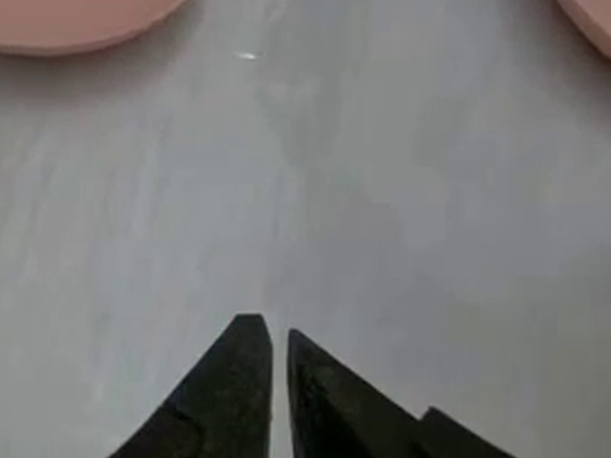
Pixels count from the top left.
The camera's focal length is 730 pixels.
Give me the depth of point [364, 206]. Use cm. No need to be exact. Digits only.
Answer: 36
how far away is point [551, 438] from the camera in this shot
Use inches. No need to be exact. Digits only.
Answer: 13
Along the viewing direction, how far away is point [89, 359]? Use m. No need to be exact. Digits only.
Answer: 0.29
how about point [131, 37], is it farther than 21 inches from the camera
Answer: no
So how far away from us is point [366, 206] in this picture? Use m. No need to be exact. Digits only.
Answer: 0.36
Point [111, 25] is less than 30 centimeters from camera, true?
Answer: no
